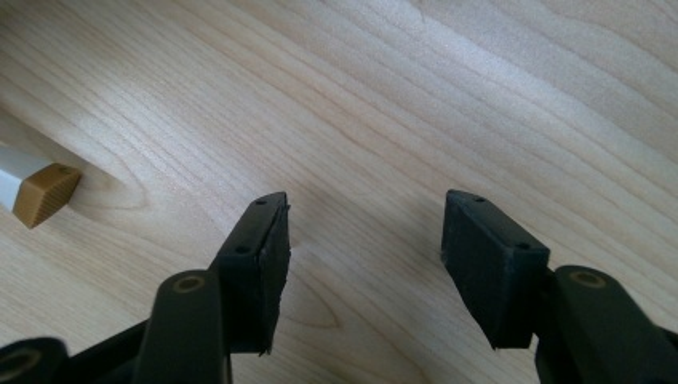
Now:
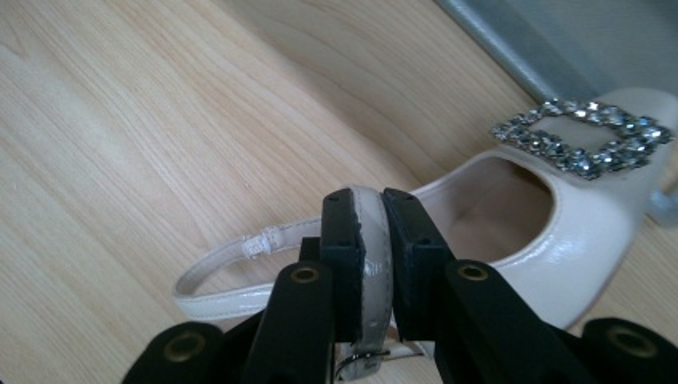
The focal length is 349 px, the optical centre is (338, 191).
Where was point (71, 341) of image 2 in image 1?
out of view
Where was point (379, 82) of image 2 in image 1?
out of view
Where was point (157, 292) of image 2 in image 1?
out of view
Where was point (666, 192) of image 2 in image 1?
out of view
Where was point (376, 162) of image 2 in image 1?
out of view
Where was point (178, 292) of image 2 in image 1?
out of view
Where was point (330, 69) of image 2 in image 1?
out of view
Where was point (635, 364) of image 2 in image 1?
on the gripper
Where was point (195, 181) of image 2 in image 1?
out of view
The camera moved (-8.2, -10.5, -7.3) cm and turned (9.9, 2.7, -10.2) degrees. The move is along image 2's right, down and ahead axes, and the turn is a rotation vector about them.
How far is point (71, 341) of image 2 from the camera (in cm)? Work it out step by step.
Match in image 1: out of view, so can't triangulate
Depth by eye ≈ 18.0 cm
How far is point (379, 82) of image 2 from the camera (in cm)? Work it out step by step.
Match in image 1: out of view, so can't triangulate
Depth by eye ≈ 19.2 cm
